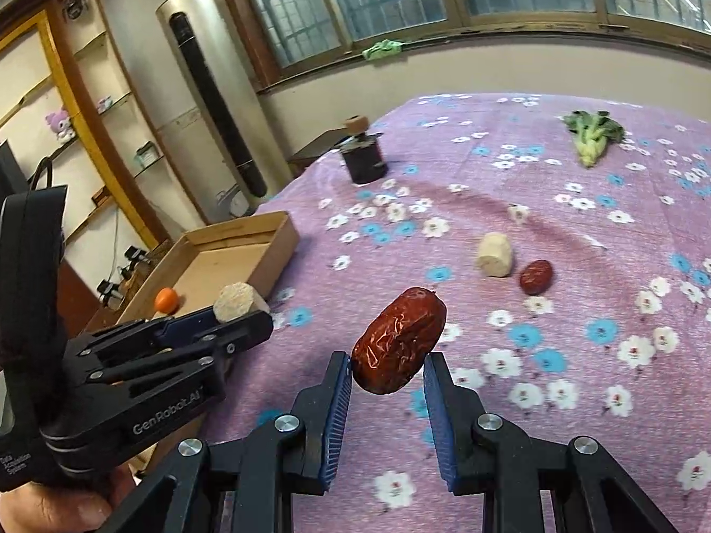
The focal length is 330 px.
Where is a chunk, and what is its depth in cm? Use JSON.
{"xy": [239, 301], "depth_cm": 18.6}
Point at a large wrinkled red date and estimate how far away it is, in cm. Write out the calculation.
Position in the image: (399, 339)
Edge pixels: (363, 388), (435, 293)
Span in pixels = √((435 − 363)² + (388 − 293)²) = 119 px
True span ≈ 4.6 cm
Depth = focal length × true span / span in pixels = 330 × 4.6 / 119 = 12.8 cm
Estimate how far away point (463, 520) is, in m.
0.14
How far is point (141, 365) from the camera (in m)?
0.11
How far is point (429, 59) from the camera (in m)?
1.18
